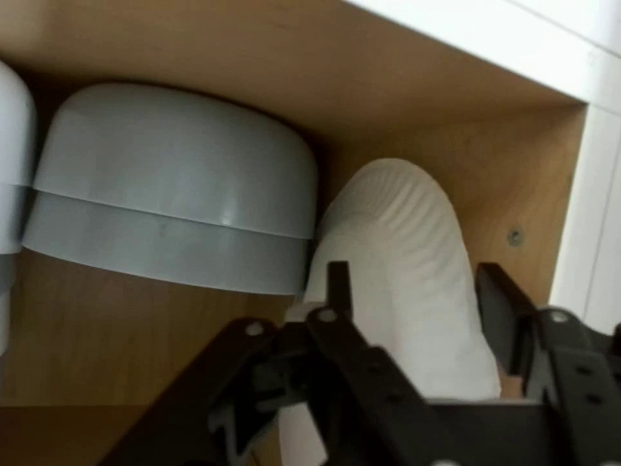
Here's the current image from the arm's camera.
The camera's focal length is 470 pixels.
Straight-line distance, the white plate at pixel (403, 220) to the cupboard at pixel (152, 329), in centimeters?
~30.6 cm
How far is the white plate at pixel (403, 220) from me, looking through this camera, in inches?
~8.0 in
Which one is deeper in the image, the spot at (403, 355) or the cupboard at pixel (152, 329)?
the cupboard at pixel (152, 329)
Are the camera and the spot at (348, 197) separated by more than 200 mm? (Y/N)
Y
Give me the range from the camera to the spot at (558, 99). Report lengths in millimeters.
~159 mm
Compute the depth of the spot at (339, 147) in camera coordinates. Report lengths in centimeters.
~31.4 cm
